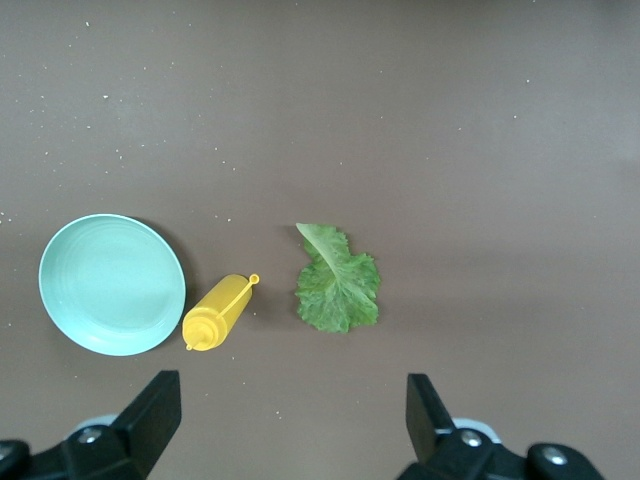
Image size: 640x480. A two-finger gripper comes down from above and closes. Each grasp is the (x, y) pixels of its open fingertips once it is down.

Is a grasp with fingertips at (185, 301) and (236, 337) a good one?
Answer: Yes

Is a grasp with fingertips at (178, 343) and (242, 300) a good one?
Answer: Yes

